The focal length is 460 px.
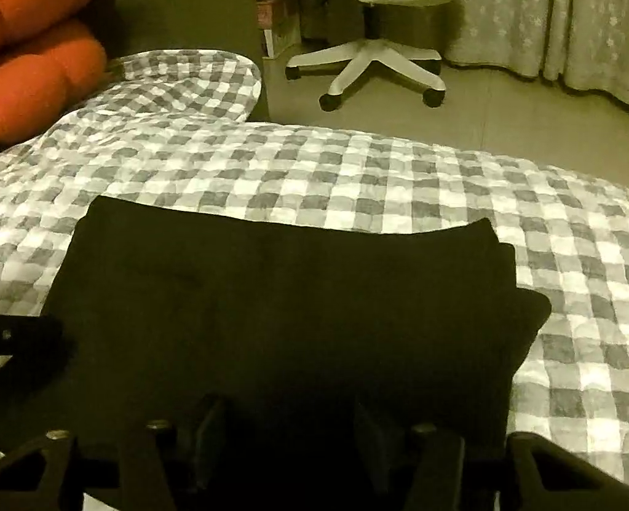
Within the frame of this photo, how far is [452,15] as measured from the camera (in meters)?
1.491

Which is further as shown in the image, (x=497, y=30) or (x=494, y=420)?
(x=497, y=30)

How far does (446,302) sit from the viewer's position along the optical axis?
0.584 feet

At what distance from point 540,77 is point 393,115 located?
30.37 inches

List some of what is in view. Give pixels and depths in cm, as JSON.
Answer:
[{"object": "checked bedspread", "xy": [593, 318], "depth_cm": 20.6}]

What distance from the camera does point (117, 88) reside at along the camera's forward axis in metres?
0.528

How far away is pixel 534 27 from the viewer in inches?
54.87

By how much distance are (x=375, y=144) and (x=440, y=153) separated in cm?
5.2

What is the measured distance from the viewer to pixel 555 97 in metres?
1.441

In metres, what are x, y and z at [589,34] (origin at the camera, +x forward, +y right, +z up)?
(1.289, 0.997, 0.818)

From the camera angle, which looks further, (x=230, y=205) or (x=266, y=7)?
(x=266, y=7)

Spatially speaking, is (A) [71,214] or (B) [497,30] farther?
(B) [497,30]

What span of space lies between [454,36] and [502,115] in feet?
1.487

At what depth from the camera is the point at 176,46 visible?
0.572 metres

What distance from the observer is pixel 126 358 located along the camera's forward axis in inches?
7.22

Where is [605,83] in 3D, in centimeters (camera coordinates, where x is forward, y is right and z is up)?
(138.5, 110.3, 67.2)

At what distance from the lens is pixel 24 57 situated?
0.426 metres

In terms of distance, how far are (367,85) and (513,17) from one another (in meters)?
0.649
